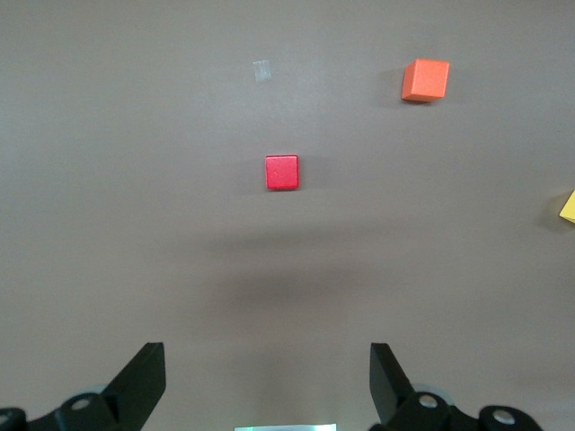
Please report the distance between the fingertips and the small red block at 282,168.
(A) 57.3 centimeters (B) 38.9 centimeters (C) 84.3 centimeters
B
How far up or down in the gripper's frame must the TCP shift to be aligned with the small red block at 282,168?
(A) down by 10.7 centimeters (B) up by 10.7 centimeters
B
